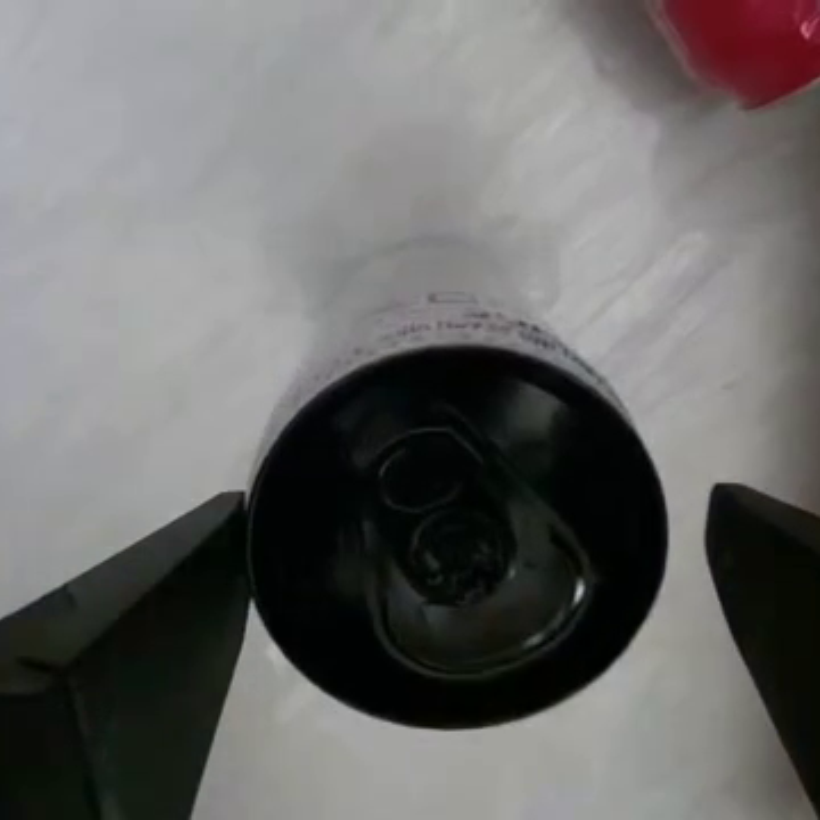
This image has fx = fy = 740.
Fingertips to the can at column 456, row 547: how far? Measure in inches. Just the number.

0.3

